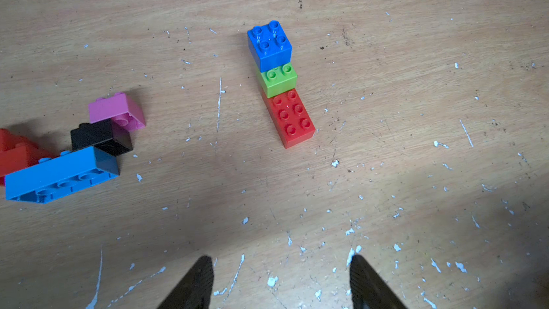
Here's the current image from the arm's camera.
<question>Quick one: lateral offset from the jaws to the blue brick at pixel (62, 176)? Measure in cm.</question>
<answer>left 16.7cm</answer>
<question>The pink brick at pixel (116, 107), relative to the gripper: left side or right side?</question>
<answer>left</answer>
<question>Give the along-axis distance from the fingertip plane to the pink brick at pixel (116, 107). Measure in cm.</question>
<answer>approximately 12.2cm</answer>
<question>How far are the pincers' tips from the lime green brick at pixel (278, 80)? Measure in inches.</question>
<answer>approximately 6.0in</answer>
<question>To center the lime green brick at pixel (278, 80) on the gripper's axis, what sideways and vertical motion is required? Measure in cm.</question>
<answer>right 0.3cm and up 4.2cm</answer>
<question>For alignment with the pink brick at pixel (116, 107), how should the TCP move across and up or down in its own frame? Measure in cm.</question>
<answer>left 14.0cm and up 2.5cm</answer>
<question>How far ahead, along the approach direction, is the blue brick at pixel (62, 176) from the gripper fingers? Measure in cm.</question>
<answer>approximately 8.0cm</answer>
